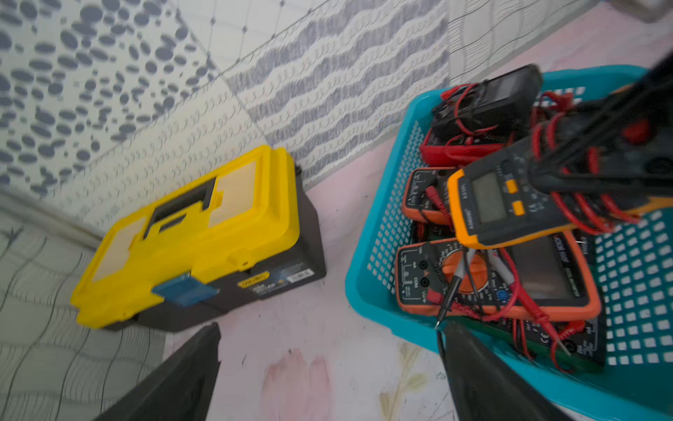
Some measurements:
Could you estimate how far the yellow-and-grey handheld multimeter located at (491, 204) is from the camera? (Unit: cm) ~18 centimetres.
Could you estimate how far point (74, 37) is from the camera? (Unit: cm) ~31 centimetres.
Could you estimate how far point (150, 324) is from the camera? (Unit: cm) ~40 centimetres.
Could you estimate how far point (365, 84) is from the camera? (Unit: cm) ~49 centimetres.
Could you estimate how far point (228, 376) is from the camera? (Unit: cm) ~37 centimetres.
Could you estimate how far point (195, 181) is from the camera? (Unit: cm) ~39 centimetres.
